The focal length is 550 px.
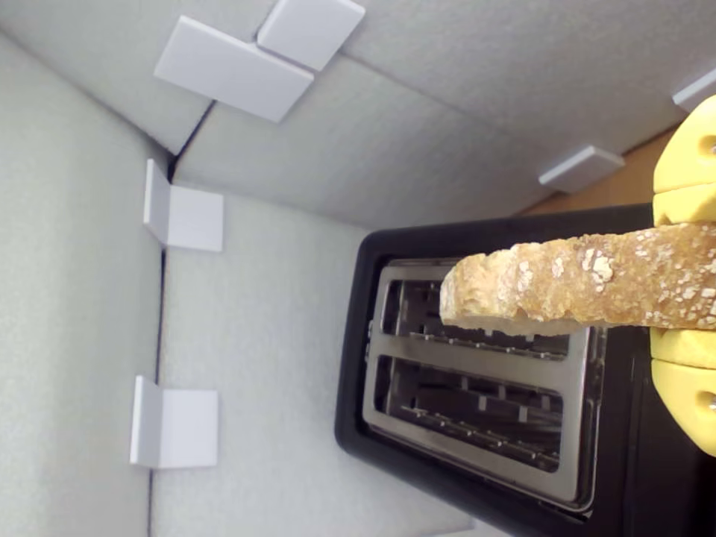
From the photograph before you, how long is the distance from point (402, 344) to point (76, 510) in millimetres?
292

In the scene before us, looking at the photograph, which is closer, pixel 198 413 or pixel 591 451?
pixel 591 451

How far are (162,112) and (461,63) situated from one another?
0.292 m

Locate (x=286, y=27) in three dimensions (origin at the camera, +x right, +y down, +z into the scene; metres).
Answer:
(-0.057, -0.194, 0.453)

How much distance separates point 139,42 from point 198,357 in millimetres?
297

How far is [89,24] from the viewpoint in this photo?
45.4cm

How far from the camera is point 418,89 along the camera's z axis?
20.69 inches

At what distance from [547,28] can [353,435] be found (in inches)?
16.01

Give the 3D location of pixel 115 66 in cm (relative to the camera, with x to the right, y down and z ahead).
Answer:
(-21.3, -17.7, 49.4)

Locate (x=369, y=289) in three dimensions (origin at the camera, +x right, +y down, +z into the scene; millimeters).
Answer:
(12, 21, 566)

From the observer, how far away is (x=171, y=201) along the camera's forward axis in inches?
24.38

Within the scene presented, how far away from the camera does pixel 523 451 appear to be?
1.330 ft

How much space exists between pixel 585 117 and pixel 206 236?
0.422 m

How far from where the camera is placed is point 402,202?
0.702 m

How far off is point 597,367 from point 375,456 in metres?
0.244

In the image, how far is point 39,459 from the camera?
1.221 ft

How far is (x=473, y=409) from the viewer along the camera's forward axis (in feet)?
1.755

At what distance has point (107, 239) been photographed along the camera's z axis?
1.624 ft

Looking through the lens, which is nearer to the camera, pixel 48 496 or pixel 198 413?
pixel 48 496

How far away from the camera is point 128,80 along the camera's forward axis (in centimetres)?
51.0

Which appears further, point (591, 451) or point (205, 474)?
point (205, 474)
